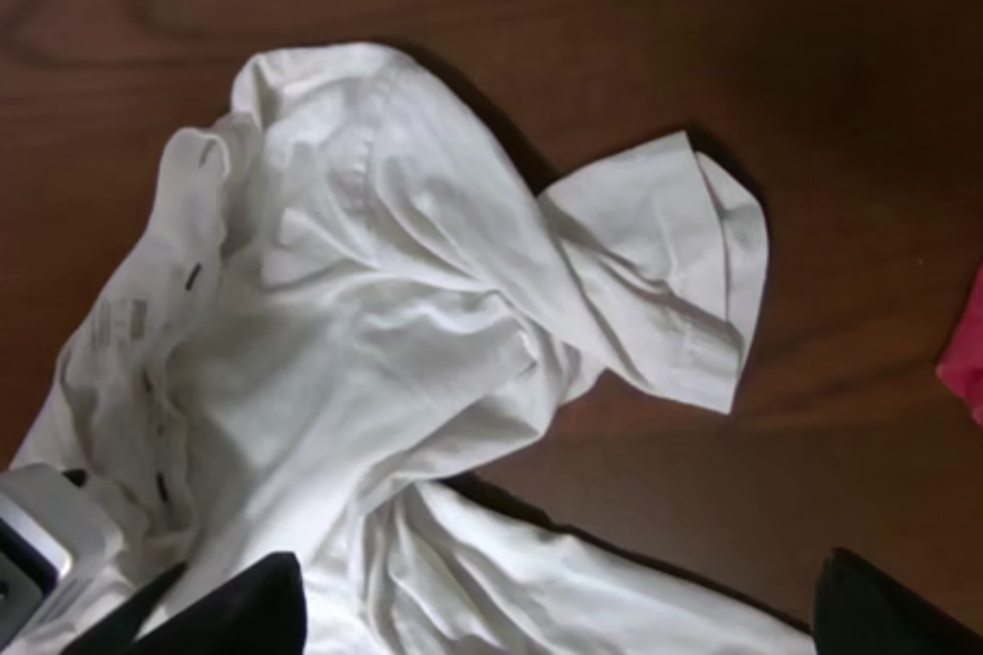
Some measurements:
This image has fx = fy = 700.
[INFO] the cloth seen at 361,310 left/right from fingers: 92 millimeters to the left.
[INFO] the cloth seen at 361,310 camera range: 329 millimeters.
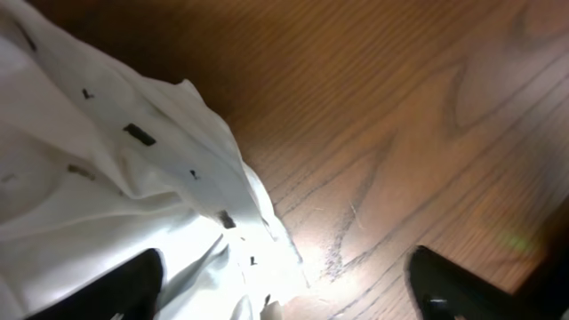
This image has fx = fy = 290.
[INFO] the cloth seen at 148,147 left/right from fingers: 71 millimeters to the left.
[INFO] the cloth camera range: 149 millimeters.
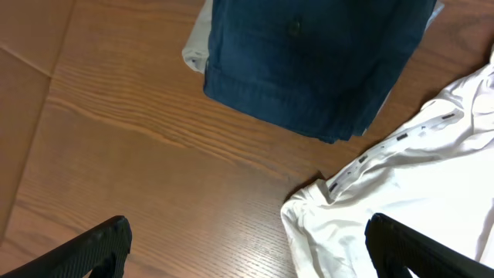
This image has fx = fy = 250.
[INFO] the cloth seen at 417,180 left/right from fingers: 212 millimeters to the right.
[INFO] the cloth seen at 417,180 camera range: 310 millimeters.
